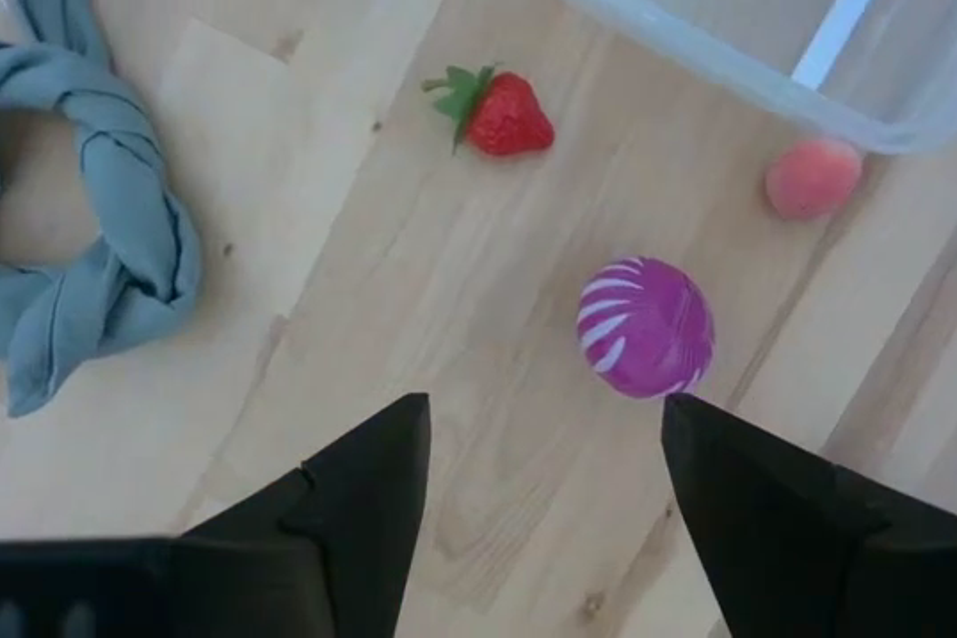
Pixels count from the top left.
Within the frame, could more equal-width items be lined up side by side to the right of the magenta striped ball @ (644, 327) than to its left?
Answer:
no
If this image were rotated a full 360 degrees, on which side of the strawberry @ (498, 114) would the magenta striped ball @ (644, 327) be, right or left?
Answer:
right
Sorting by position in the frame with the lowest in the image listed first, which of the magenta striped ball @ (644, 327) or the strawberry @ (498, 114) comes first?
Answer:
the magenta striped ball
